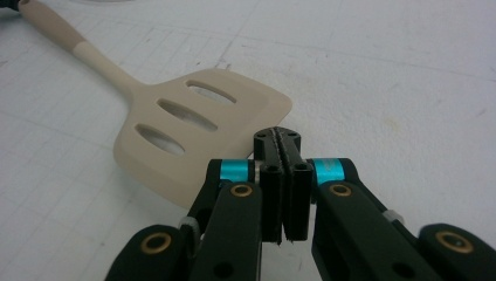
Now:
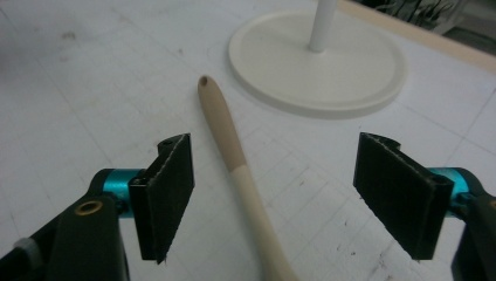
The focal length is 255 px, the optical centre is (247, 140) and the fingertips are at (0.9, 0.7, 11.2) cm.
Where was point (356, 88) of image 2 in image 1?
out of view
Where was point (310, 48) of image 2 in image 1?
out of view
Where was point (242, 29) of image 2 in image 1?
out of view
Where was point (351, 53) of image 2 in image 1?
out of view
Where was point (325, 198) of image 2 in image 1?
[171, 41]
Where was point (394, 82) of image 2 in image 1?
out of view
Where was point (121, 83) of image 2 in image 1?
out of view
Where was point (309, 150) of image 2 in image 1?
[152, 17]
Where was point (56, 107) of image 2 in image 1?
out of view
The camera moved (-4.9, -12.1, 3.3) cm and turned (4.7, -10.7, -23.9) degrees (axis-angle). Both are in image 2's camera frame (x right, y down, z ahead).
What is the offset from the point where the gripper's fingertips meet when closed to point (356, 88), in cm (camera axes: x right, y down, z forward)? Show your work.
Match in image 1: out of view, so can't triangulate
Depth by eye ≈ 25.9 cm
Right of the camera = (x - centre x) * depth / focal length = (356 - 247) * 25.9 / 255 = 11.1 cm
Down from the camera = (y - centre y) * depth / focal length = (88 - 140) * 25.9 / 255 = -5.3 cm
Offset = (right, down, depth) - fingertips = (11.1, -5.3, 25.9) - (0.9, 0.7, 11.2) = (10.2, -6.0, 14.7) cm
Between the fingers? no
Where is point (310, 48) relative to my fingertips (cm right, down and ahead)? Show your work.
Match in image 1: out of view, so can't triangulate
Depth by eye ≈ 30.1 cm
Right of the camera = (x - centre x) * depth / focal length = (310 - 247) * 30.1 / 255 = 7.4 cm
Down from the camera = (y - centre y) * depth / focal length = (48 - 140) * 30.1 / 255 = -10.9 cm
Offset = (right, down, depth) - fingertips = (7.4, -10.9, 30.1) - (0.9, 0.7, 11.2) = (6.5, -11.6, 18.9) cm
Between the fingers? no
